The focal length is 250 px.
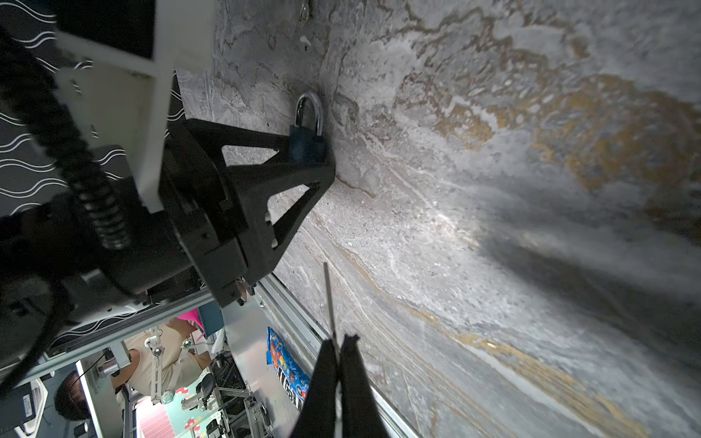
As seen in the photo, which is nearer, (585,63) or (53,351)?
(585,63)

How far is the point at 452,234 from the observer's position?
118mm

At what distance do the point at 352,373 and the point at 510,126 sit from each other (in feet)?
0.319

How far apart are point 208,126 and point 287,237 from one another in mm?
87

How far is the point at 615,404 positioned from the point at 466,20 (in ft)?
0.460

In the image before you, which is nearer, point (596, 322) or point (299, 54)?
point (596, 322)

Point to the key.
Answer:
(329, 299)

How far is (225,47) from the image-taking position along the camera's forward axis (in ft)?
0.930

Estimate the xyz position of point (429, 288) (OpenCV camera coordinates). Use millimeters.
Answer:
(51, 39, 137)

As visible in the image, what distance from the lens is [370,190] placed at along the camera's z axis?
0.155 metres

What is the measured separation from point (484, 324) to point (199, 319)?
89.0 centimetres

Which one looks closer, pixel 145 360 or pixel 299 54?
pixel 299 54

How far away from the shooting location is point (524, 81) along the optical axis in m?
0.084

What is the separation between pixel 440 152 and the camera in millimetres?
114

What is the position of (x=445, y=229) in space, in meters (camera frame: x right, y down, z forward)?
(0.053, 0.008, 0.120)

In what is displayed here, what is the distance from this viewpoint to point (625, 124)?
2.74 inches

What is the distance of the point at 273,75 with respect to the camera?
21.6cm

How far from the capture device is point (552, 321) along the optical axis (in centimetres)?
9.4
